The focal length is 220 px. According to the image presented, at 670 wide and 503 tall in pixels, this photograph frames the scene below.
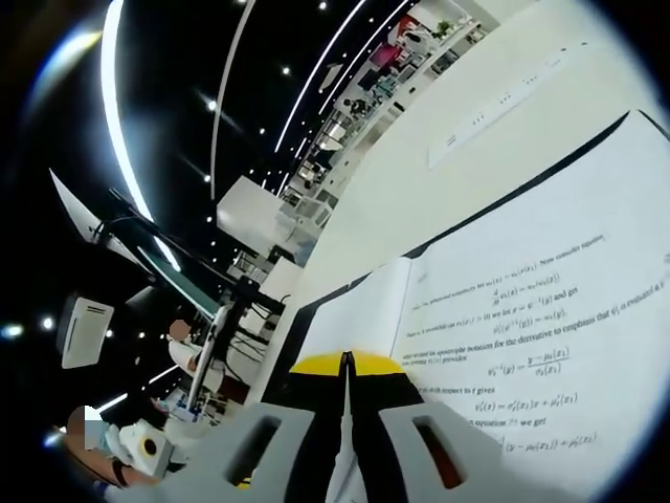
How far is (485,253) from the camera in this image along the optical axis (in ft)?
0.308

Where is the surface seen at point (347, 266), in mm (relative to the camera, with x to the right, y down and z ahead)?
(5, 14, 295)

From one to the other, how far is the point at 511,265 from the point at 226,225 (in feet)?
16.272

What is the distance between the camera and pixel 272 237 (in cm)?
413.0

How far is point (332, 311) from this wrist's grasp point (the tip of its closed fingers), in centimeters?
11.8

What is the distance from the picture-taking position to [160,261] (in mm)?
370

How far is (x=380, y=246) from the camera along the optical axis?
9.21 inches

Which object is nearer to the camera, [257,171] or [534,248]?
[534,248]

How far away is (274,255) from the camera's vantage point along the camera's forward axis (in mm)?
4320

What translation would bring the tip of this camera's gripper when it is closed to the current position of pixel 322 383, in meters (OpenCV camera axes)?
(-0.012, -0.013, -0.051)

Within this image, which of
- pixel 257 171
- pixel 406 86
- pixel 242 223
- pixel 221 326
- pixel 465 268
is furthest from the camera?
pixel 257 171

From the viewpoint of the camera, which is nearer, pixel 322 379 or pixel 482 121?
pixel 322 379

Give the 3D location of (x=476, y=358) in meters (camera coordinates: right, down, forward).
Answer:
(0.052, 0.040, 0.068)

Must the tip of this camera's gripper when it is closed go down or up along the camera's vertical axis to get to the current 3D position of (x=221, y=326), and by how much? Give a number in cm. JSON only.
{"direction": "down", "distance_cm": 8.4}

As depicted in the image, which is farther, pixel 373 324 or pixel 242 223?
pixel 242 223

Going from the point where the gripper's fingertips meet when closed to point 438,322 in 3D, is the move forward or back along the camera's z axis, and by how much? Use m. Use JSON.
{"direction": "back", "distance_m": 0.027}

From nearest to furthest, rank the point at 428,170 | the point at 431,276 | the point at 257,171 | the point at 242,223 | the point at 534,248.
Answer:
the point at 534,248
the point at 431,276
the point at 428,170
the point at 242,223
the point at 257,171

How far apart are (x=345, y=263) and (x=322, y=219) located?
3068mm

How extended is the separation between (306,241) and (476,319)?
4.131m

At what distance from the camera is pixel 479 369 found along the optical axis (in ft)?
0.211

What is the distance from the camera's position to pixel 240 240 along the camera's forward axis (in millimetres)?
4455

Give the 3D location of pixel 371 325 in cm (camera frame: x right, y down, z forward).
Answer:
(2.0, 5.0, 15.4)

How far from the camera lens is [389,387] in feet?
0.238

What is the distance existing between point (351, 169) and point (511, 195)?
8.236ft

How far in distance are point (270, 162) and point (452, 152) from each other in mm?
5674

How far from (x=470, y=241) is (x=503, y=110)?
0.161 metres

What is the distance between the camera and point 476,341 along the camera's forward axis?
73mm
